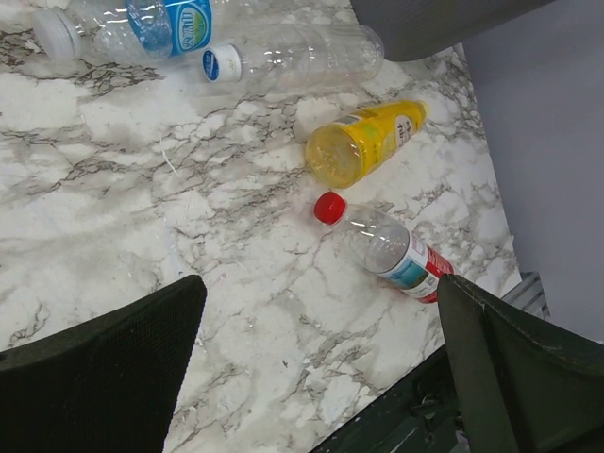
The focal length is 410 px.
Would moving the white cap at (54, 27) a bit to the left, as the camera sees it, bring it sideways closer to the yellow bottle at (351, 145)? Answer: no
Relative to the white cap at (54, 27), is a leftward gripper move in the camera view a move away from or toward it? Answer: toward
